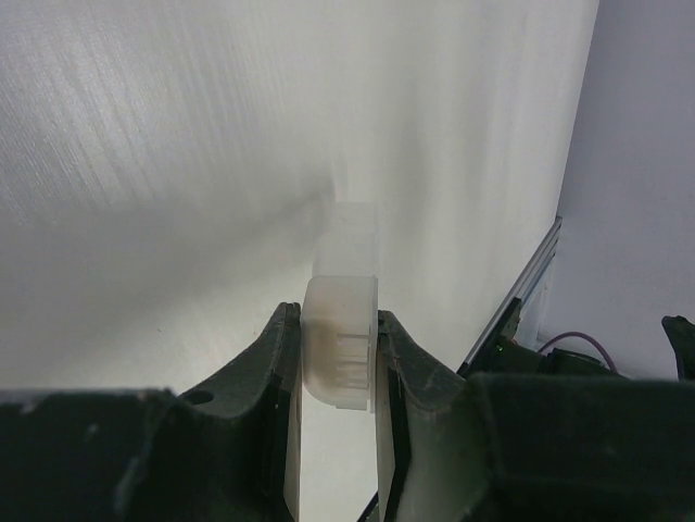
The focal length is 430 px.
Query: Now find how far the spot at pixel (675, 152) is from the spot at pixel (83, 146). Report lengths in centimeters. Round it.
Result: 70 cm.
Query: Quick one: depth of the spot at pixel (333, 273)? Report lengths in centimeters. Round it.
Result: 14 cm.
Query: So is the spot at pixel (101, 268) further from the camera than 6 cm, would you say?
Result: Yes.
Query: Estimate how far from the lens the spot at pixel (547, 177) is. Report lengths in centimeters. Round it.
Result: 55 cm.
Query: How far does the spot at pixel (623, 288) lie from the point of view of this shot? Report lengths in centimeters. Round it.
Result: 72 cm.
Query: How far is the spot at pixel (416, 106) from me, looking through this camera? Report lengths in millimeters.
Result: 237 mm.
